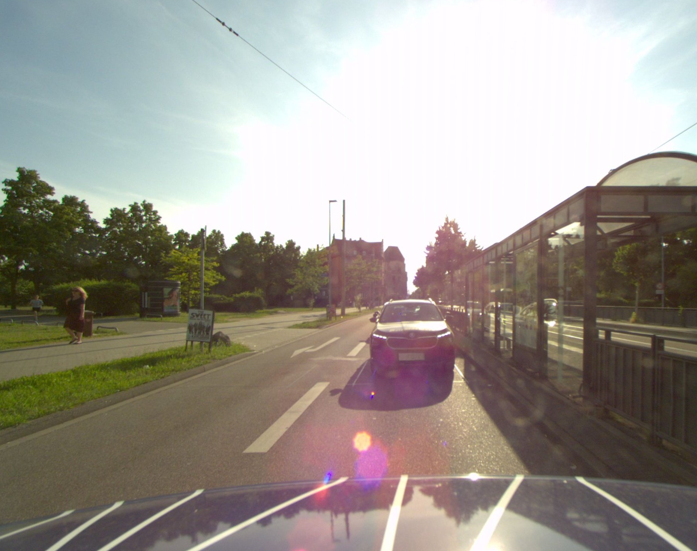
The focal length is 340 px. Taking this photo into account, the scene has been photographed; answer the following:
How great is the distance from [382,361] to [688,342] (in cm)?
1352

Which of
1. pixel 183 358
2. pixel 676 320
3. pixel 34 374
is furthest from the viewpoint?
pixel 676 320

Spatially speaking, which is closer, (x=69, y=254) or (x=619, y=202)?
(x=619, y=202)

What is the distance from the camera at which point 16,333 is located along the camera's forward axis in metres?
17.4

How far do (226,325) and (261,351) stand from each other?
9372mm

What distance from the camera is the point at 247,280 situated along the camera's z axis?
5896 centimetres

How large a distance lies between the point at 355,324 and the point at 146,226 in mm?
36513

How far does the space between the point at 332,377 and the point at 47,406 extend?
445 centimetres

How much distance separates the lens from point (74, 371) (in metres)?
8.37

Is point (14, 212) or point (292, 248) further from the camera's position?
point (292, 248)

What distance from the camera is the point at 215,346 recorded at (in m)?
11.3

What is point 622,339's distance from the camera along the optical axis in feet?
41.6

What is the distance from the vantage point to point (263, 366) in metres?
9.30

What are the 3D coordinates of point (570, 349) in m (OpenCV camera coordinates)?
(6.12, 2.01, 8.32)

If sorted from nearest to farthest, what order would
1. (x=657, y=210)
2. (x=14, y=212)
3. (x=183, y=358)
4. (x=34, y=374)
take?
(x=657, y=210)
(x=34, y=374)
(x=183, y=358)
(x=14, y=212)

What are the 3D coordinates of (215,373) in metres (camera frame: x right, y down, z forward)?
(-3.04, 2.36, 8.57)

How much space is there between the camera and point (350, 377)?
729 cm

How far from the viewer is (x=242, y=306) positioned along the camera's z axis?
130 feet

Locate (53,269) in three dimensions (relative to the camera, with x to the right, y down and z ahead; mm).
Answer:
(-28598, -250, 39828)

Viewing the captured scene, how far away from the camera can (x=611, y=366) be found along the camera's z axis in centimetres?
306

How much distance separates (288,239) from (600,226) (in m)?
65.6

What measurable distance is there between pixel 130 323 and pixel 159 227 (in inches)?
1074

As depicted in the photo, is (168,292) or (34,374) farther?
(168,292)
